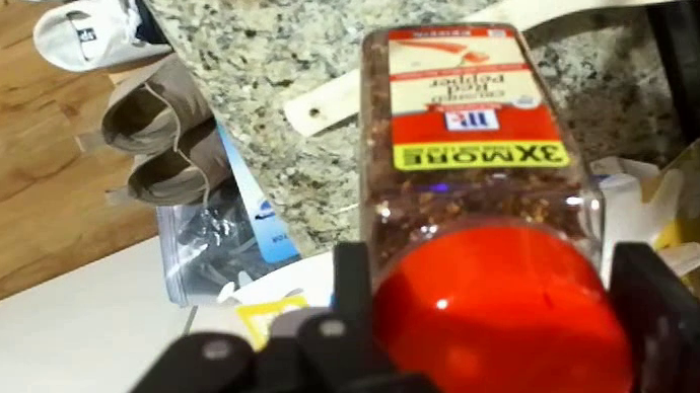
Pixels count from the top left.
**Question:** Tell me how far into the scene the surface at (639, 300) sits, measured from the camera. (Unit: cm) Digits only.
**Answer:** 15.0

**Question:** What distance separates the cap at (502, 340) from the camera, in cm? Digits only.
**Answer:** 14.2

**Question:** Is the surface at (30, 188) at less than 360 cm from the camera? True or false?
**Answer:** True

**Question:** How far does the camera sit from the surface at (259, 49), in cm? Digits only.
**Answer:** 48.2

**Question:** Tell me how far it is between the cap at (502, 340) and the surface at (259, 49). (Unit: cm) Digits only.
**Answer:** 37.2

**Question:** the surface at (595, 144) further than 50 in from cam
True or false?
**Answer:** False

